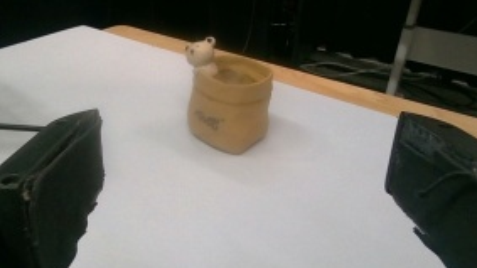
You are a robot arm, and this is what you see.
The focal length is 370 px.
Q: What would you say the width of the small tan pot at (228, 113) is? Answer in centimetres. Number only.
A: 7.7
